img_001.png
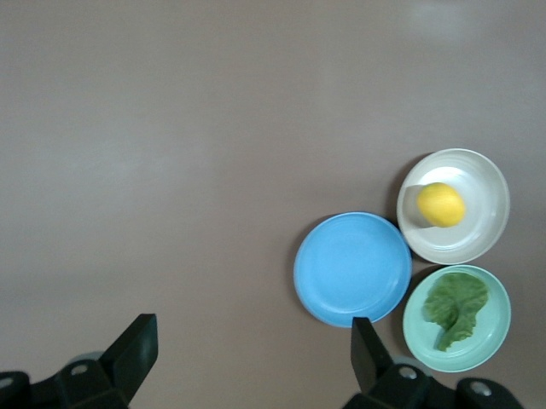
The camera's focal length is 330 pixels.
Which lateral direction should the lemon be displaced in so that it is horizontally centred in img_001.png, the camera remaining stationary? left
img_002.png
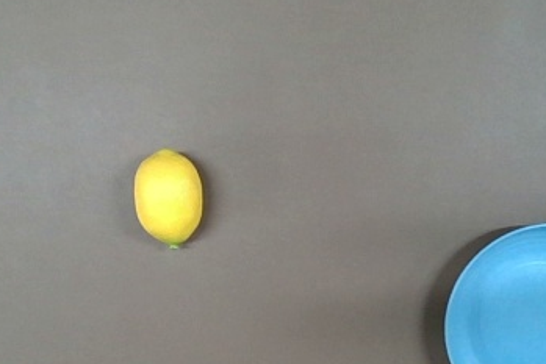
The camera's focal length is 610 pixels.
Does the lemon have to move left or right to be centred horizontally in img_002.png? right
